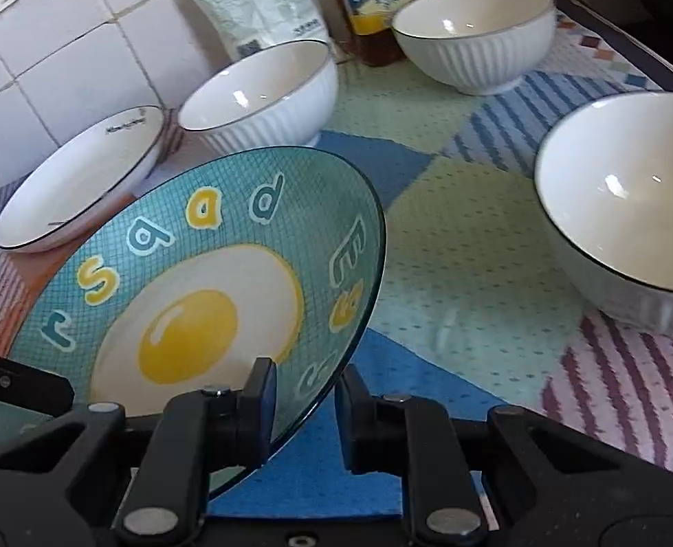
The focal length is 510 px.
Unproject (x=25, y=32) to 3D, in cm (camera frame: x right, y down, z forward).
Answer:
(-33.4, -26.2, 43.6)

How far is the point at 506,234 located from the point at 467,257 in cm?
2.4

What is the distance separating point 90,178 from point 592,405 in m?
0.456

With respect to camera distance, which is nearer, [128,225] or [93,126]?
[128,225]

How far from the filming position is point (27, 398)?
0.168 meters

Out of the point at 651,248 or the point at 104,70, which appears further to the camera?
the point at 104,70

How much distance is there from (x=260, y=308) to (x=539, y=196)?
115 millimetres

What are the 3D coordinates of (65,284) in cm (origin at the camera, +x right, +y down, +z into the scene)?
(-13.8, 0.7, 23.6)

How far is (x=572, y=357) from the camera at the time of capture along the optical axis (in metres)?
0.188

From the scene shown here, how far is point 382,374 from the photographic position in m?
0.214

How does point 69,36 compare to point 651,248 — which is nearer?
point 651,248

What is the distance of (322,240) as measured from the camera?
198mm

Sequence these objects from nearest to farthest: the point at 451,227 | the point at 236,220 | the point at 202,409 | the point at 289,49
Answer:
the point at 202,409 < the point at 236,220 < the point at 451,227 < the point at 289,49

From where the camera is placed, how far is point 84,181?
17.68 inches

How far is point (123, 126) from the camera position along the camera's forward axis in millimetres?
468

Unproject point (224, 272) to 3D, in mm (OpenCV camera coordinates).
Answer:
(-50, 0, 226)

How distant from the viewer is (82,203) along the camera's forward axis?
0.427 meters

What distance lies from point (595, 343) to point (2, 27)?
605 mm

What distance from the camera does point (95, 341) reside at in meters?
0.226

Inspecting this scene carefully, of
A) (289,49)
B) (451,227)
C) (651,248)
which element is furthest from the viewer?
(289,49)

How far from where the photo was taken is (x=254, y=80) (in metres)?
0.381

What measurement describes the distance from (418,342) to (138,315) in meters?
0.131

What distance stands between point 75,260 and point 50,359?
5.5 cm
